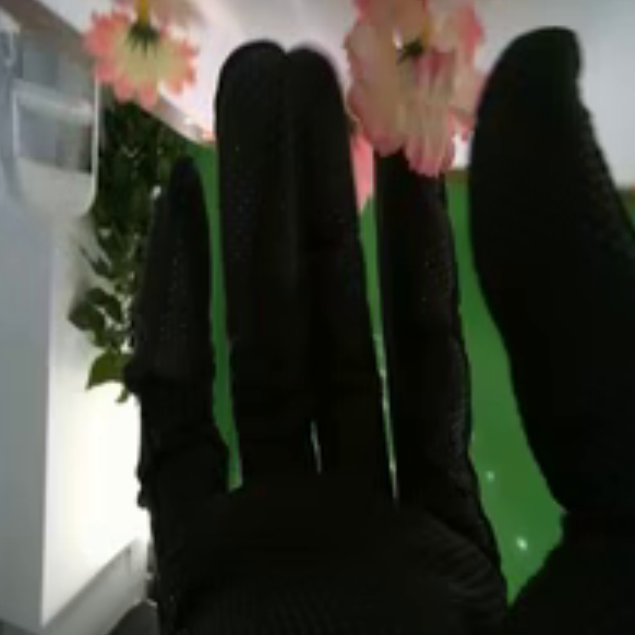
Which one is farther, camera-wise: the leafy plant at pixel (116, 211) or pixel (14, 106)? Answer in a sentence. The leafy plant at pixel (116, 211) is more distant.
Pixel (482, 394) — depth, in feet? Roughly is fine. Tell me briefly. Depth: 4 ft.
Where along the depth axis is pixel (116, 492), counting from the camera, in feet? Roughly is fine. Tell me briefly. Around 10 ft.
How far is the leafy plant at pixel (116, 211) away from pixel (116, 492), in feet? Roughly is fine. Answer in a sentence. The distance is about 5 ft.
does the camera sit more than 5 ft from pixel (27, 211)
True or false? true
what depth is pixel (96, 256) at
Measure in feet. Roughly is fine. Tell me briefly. Maybe 8 ft.
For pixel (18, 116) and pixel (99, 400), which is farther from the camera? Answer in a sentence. It would be pixel (99, 400).
